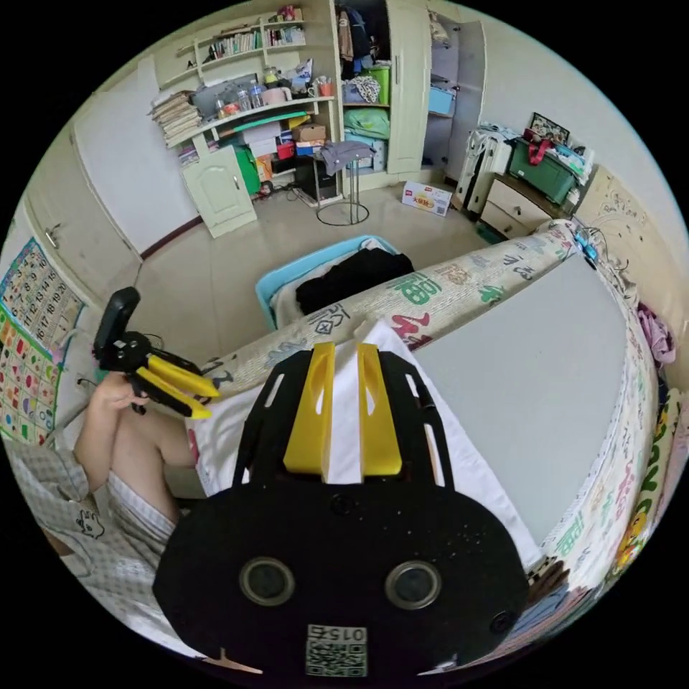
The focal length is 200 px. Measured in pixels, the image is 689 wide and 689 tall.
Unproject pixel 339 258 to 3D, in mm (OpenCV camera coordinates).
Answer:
(-28, -470, 950)

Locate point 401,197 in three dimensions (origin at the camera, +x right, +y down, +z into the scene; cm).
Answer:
(65.8, -179.3, 189.6)

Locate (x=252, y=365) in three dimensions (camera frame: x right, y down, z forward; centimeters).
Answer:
(-19.1, 2.6, 39.2)

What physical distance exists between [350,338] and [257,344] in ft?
0.668

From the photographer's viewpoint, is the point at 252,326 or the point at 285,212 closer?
the point at 252,326

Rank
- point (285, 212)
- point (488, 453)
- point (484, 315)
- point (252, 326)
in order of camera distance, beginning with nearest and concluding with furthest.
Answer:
point (488, 453)
point (484, 315)
point (252, 326)
point (285, 212)

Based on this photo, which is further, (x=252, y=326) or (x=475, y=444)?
(x=252, y=326)

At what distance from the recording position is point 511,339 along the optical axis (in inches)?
15.32

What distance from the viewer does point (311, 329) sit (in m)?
0.432

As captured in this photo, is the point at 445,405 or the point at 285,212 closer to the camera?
the point at 445,405

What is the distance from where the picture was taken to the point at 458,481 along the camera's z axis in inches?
10.38

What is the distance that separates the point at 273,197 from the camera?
2076mm

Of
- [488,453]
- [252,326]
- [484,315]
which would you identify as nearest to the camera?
[488,453]

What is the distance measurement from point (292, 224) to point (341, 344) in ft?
6.212

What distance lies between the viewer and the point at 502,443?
0.298m

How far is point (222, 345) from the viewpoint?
121.4 cm

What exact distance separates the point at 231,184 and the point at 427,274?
211.8cm

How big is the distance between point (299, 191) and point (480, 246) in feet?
7.052

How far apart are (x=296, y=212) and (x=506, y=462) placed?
245.7 cm

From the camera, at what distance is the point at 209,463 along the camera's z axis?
29.8 cm

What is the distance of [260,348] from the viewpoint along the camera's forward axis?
0.414m

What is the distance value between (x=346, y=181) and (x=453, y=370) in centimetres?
244.1

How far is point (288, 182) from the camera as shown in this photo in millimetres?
2111
